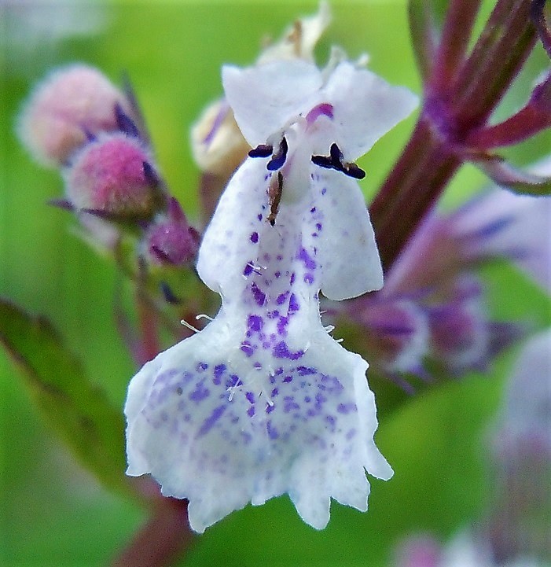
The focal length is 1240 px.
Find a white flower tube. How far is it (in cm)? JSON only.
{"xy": [270, 312], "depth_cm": 2.9}
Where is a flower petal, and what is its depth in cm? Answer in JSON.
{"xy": [255, 427], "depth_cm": 2.9}
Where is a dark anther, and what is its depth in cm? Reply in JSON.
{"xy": [338, 163], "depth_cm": 2.9}
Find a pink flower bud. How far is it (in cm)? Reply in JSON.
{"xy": [68, 112], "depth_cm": 3.5}
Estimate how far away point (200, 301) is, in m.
0.033
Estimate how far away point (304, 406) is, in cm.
2.8
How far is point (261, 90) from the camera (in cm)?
2.8
